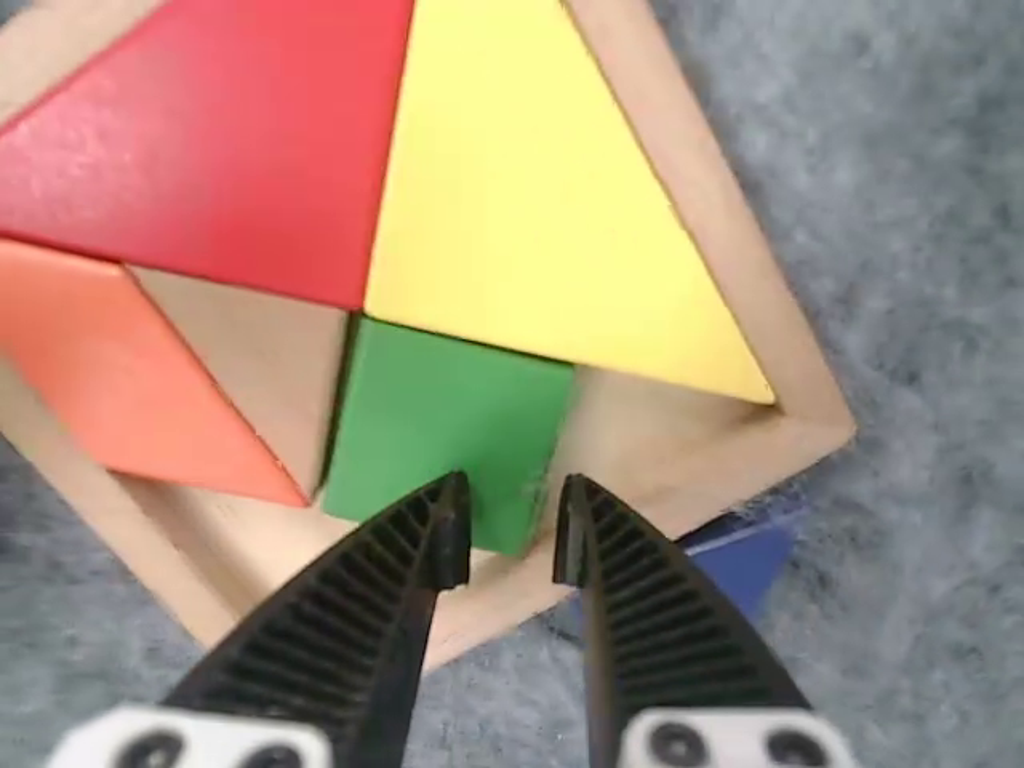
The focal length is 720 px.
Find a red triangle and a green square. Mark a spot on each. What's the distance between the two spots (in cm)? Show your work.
Red triangle: pixel (215, 151), depth ≈ 10.8 cm
Green square: pixel (436, 407), depth ≈ 12.1 cm
Gap in the image plane ≈ 5.0 cm
Depth gap = 12.1 - 10.8 = 1.3 cm
Straight-line distance = √(gap in the image plane² + depth gap²) = √(5.0² + 1.3²) = 5.2 cm
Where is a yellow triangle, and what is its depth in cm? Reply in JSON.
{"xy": [532, 236], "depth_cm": 11.3}
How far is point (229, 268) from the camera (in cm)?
11.3
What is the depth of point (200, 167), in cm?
10.9
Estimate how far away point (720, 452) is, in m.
0.13
